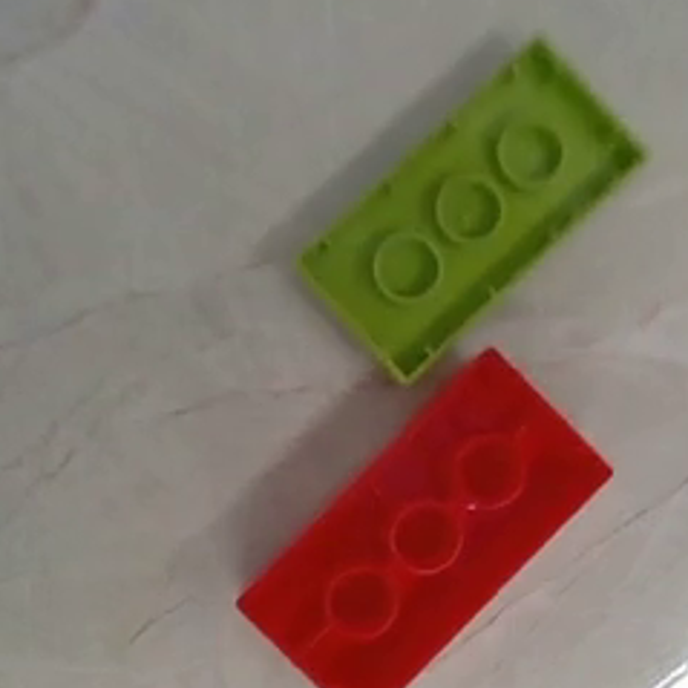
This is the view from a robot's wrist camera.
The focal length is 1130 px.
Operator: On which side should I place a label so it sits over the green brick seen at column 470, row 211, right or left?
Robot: right
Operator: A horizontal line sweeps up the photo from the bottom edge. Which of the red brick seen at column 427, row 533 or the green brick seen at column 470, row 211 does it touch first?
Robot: the red brick
